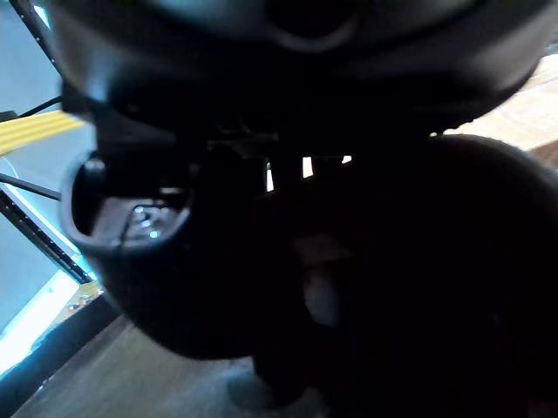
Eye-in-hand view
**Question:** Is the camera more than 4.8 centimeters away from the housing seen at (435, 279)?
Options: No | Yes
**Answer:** Yes

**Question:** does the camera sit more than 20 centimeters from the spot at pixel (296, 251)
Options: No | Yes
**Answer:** No

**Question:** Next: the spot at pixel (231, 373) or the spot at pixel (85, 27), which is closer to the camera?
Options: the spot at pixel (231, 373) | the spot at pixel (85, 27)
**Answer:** the spot at pixel (85, 27)

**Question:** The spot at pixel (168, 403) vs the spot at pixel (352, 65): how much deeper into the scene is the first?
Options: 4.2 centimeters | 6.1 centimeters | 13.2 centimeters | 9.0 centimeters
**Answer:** 4.2 centimeters

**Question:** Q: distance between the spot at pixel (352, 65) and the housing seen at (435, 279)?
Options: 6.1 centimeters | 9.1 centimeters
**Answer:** 6.1 centimeters

